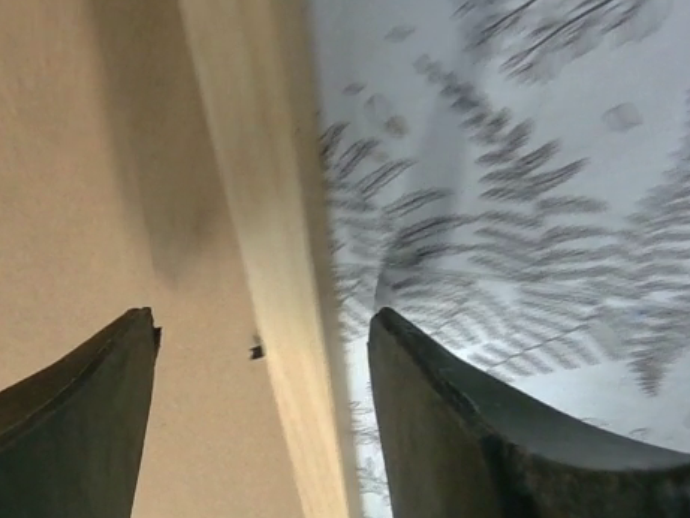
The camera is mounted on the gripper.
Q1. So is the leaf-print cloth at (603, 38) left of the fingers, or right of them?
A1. Right.

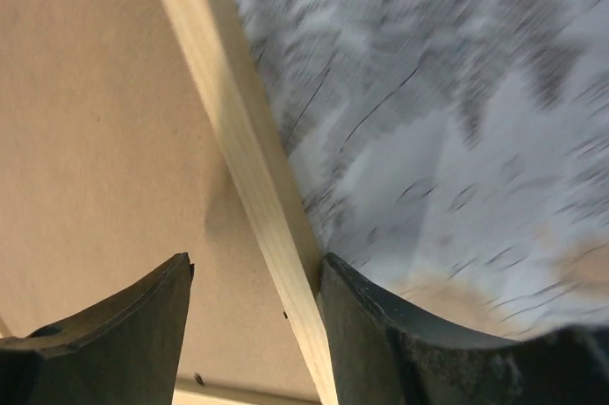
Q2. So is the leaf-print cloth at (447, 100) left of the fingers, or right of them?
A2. Right.

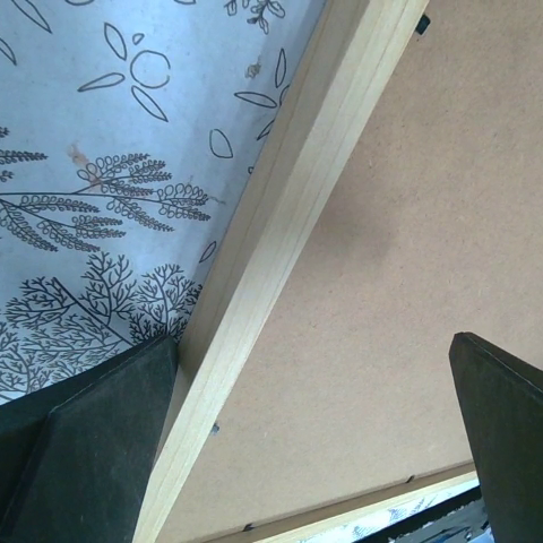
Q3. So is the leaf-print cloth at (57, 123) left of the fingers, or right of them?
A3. Left.

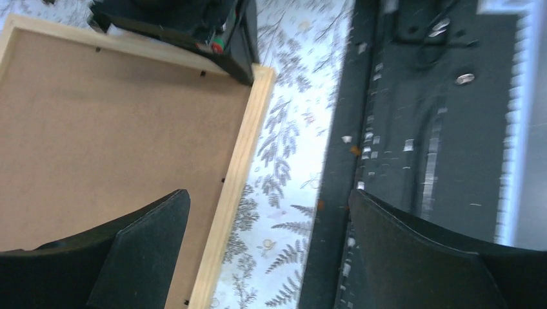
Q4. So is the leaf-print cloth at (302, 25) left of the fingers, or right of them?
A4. Right.

